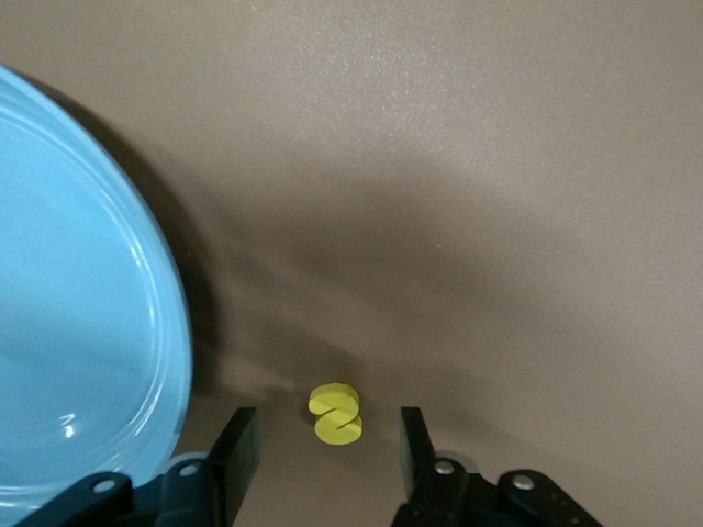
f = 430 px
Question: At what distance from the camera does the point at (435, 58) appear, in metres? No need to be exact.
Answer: Maybe 0.14 metres.

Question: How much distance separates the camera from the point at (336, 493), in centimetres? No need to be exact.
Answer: Its depth is about 19 centimetres.

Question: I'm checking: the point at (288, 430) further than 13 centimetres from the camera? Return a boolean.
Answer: True

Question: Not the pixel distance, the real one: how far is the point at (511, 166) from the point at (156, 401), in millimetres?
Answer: approx 157 millimetres

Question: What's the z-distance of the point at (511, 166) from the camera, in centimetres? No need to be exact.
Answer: Its depth is about 15 centimetres.

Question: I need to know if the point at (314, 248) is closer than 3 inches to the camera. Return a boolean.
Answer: False

